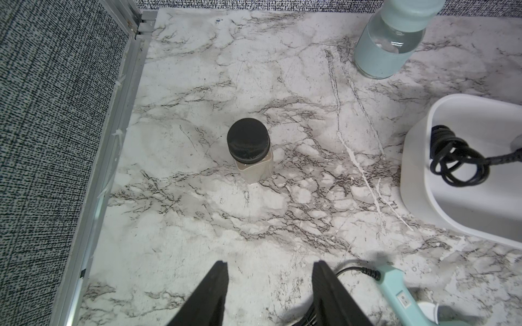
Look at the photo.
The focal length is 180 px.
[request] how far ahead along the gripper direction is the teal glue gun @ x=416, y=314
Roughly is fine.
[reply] 5 centimeters
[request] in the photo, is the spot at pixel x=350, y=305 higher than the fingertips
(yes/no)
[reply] no
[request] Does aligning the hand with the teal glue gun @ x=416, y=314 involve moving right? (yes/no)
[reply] yes
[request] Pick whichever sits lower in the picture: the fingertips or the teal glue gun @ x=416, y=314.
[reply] the teal glue gun @ x=416, y=314
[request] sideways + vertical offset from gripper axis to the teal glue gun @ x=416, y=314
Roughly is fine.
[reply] 17 centimeters right and 15 centimeters down
